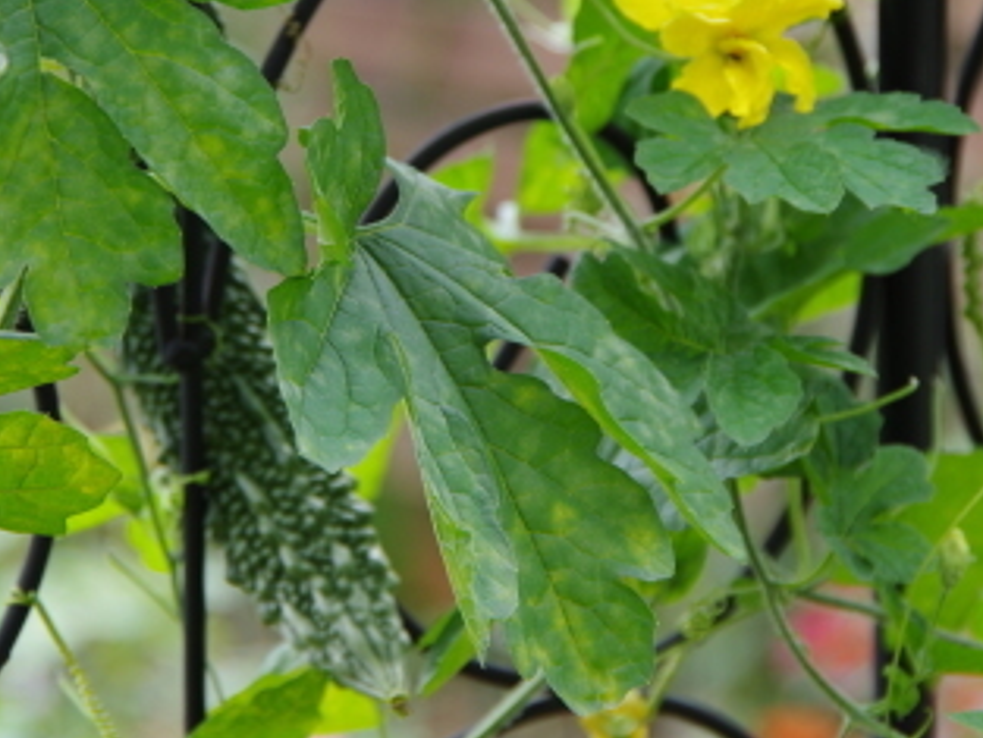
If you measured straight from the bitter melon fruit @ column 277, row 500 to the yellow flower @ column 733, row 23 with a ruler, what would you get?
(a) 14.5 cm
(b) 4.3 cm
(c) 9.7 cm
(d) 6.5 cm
a
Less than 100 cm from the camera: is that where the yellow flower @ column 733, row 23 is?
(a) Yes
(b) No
a
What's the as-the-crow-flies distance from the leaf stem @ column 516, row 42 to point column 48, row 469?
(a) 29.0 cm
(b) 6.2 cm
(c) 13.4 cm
c
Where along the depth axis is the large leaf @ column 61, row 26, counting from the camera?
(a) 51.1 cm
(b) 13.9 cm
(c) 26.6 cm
a
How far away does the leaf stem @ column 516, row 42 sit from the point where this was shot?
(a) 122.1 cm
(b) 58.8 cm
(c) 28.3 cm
b
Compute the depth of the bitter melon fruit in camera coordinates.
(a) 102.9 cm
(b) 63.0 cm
b
